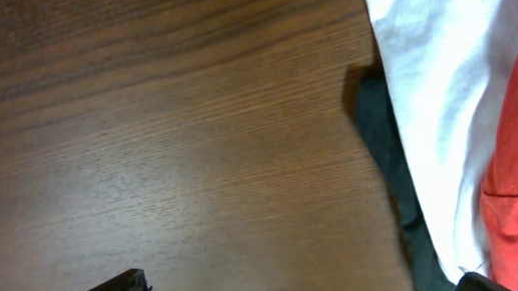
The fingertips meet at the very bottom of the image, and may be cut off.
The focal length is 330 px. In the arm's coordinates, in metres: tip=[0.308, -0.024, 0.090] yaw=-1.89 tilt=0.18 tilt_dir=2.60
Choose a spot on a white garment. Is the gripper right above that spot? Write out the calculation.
White garment: pixel (450, 30)
Going straight down, the gripper lands at: (309, 127)
Gap right in the image ≈ 0.061 m
Gap up in the image ≈ 0.052 m
Image right, in the arm's axes = (cos(yaw), sin(yaw)) = (cos(-1.89), sin(-1.89)) = (-0.314, -0.949)
Image up, in the arm's axes = (-sin(yaw), cos(yaw)) = (0.949, -0.314)
Move = gap right · image right + gap up · image up = 0.061 · (-0.314, -0.949) + 0.052 · (0.949, -0.314) = (0.030, -0.074) m
New position = tip + move = (0.308, -0.024) + (0.030, -0.074) = (0.338, -0.098) m
Distance to move = √(0.030² + (-0.074)²) = 0.080 m
Lined up (within 0.02 m)? 0.080 ≥ 0.02, so no
